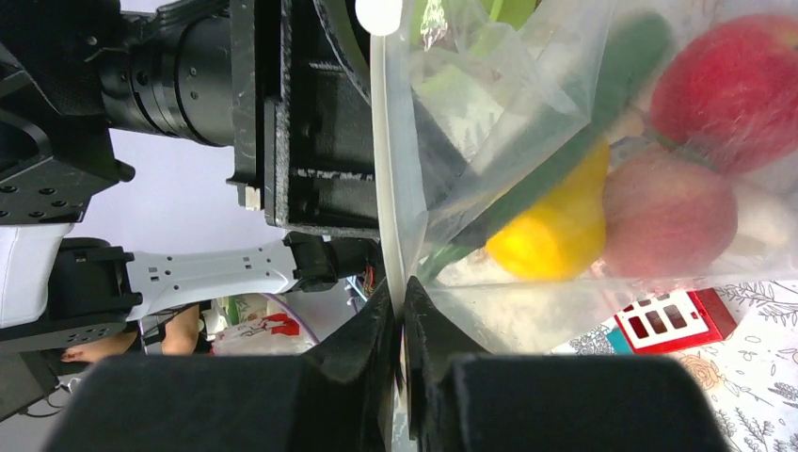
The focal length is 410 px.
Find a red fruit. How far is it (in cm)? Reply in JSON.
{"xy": [669, 198], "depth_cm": 25.7}
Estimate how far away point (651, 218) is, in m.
0.257
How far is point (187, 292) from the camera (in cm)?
45.3
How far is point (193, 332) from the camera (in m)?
0.861
